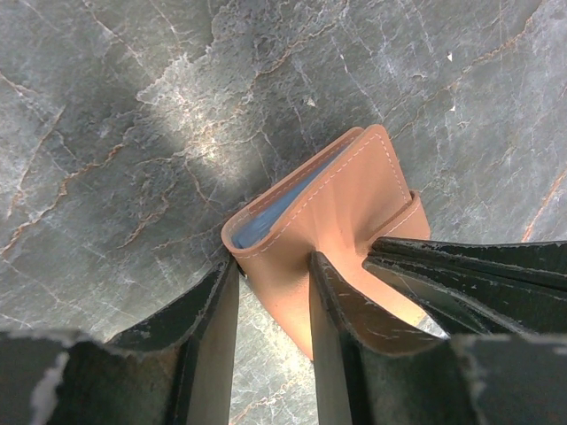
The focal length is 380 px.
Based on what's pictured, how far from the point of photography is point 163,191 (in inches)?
5.07

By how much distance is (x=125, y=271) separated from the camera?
13.2 centimetres

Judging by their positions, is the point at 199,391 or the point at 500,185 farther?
the point at 500,185

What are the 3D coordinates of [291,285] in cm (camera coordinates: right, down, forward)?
(0.3, 2.8, 14.7)

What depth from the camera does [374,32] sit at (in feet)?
0.476

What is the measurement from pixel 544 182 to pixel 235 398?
226 millimetres

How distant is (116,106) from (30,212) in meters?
0.040

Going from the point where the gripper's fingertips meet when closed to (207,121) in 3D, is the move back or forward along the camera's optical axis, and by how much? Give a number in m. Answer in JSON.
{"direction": "back", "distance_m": 0.022}

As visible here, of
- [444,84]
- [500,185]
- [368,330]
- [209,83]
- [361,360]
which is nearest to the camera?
[361,360]

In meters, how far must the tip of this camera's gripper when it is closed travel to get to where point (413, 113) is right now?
0.090

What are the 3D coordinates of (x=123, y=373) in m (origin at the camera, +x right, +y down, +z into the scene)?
(-0.018, 0.018, 0.042)

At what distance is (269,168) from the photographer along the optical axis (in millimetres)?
145

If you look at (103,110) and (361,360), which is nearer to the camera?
(361,360)

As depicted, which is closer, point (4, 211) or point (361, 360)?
point (361, 360)

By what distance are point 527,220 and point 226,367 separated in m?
0.231

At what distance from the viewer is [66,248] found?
0.120 m

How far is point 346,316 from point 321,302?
0.044 feet

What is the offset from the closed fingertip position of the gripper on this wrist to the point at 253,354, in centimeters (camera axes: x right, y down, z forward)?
(-1.0, 4.7, 2.7)

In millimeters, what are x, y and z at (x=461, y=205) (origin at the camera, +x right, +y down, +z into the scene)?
(97, -4, 210)

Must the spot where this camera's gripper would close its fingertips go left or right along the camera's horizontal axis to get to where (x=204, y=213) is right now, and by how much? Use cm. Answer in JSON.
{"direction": "left", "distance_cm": 2.5}

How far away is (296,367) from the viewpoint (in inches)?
7.65

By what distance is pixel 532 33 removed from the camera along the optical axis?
0.187 meters

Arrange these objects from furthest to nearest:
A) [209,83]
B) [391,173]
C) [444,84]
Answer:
1. [444,84]
2. [391,173]
3. [209,83]

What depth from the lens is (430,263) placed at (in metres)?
0.132

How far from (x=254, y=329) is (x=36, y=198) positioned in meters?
0.102

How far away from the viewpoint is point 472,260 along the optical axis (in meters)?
0.120

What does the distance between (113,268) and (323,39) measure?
0.109 meters
